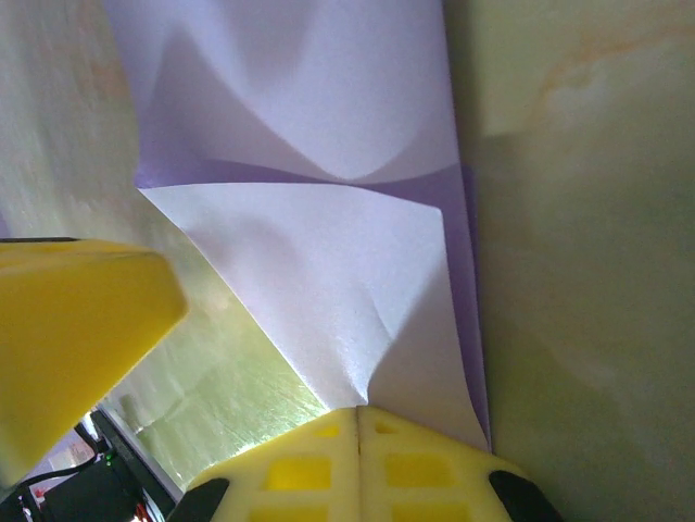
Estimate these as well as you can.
what's the real distance the surface at (x=368, y=451) to the surface at (x=444, y=203)
=> 4.2 centimeters or so.
Compute the depth of the surface at (x=301, y=364) in camera coordinates.
=> I'd estimate 10.3 centimeters.
what is distance of the surface at (x=444, y=203) to the camera
=> 6.0 centimeters from the camera.
